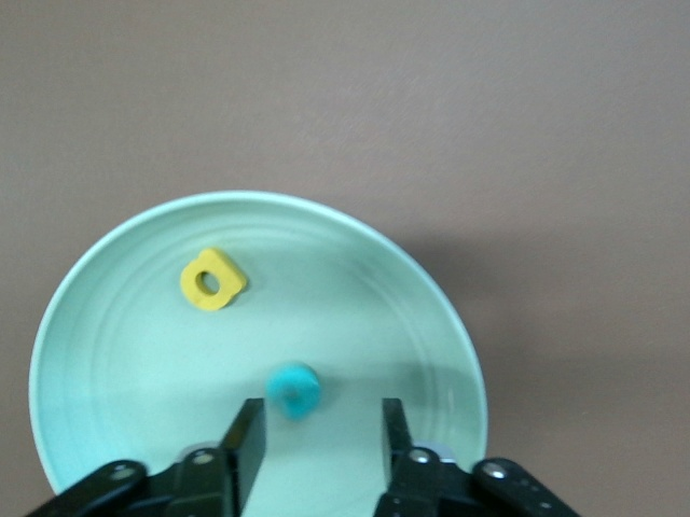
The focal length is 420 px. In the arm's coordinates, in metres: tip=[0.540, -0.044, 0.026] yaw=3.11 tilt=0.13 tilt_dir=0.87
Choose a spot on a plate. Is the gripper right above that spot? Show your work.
Plate: at (142, 376)
Spot straight below the gripper: (330, 387)
Gap right in the picture: about -0.090 m
Gap up in the picture: about 0.004 m
Picture right, in the arm's axes = (cos(yaw), sin(yaw)) = (cos(3.11), sin(3.11)) = (-1.000, 0.032)
Picture up, in the arm's axes = (-sin(yaw), cos(yaw)) = (-0.032, -1.000)
Move = gap right * picture right + gap up * picture up = -0.090 * (-1.000, 0.032) + 0.004 * (-0.032, -1.000) = (0.090, -0.007) m
Target = tip + move = (0.540, -0.044) + (0.090, -0.007) = (0.630, -0.051) m
Length of the move = sqrt(0.090^2 + (-0.007)^2) = 0.090 m
Lined up (within 0.02 m)? 0.090 >= 0.02, so no
